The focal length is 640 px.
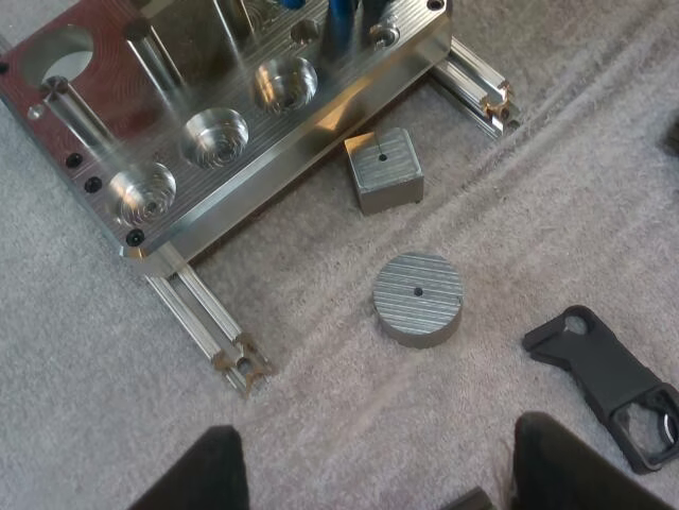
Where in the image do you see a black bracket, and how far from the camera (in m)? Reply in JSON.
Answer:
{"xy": [605, 367], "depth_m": 0.343}

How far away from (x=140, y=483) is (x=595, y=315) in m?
0.273

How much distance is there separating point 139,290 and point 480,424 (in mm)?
223

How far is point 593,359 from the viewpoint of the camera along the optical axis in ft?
1.135

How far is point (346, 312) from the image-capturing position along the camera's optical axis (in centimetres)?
38.6

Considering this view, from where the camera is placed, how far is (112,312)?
40.7 centimetres

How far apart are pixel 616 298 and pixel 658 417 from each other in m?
0.068

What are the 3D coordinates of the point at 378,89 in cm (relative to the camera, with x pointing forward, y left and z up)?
(39.6, -1.6, 10.9)

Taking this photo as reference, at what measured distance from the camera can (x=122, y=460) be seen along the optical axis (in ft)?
1.216

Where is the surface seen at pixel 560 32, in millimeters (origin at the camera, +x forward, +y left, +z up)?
(443, -141, 160)

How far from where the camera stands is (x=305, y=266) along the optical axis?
1.318 ft

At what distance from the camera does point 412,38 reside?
0.387m

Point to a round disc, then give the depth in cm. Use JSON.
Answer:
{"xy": [419, 301], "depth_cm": 35.4}

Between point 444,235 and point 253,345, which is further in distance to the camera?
point 444,235

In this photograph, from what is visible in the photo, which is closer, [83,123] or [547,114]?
[83,123]

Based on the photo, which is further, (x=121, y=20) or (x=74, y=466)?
(x=121, y=20)

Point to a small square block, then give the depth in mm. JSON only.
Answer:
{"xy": [384, 171], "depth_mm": 387}

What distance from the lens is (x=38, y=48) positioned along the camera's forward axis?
0.425m

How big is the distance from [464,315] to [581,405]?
0.260 feet

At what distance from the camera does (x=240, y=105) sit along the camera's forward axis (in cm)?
38.4
